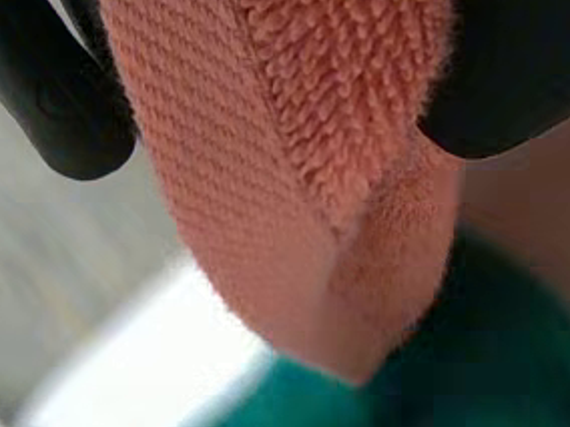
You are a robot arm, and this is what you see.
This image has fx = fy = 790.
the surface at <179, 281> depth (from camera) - 21.6 in.
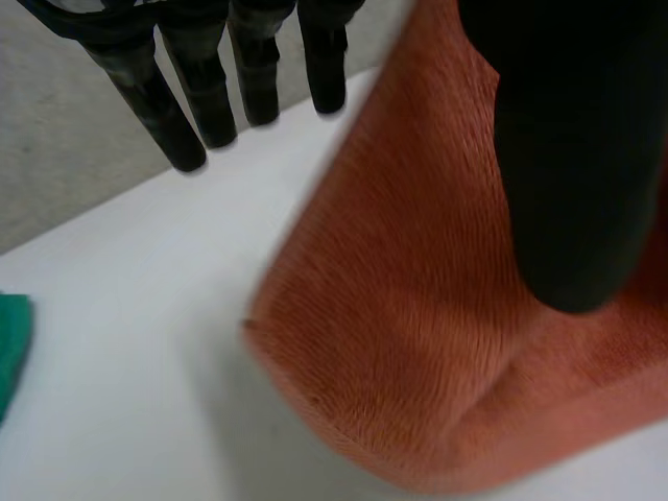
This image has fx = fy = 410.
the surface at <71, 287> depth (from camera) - 14.1 in.
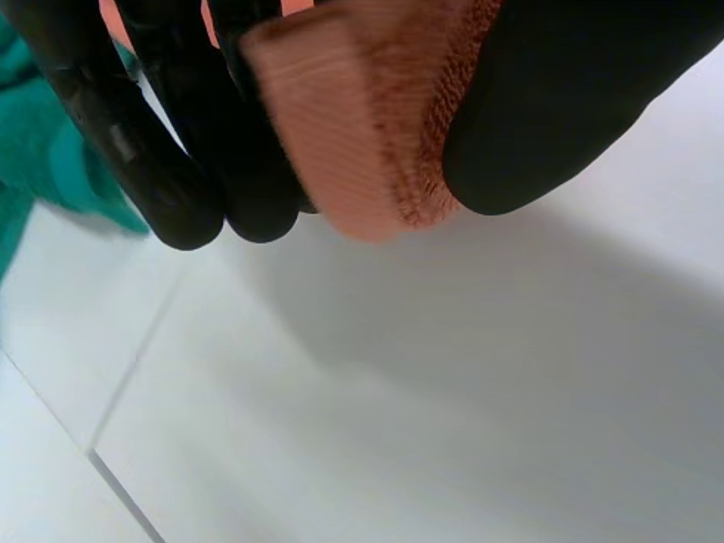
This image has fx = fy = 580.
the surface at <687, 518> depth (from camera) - 6.2 in.
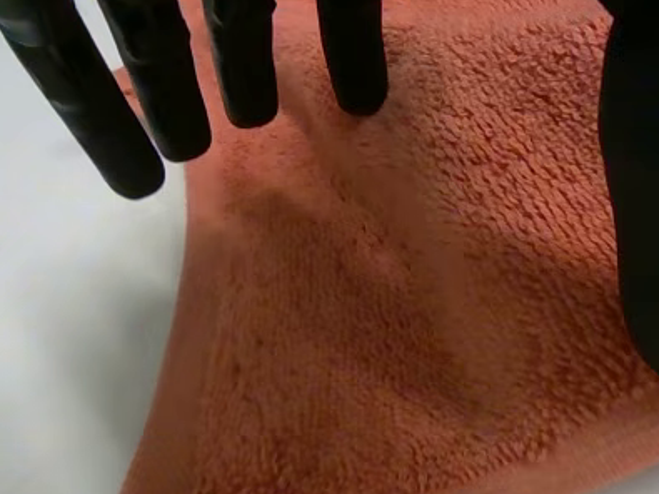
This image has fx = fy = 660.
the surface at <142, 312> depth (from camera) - 7.4 in.
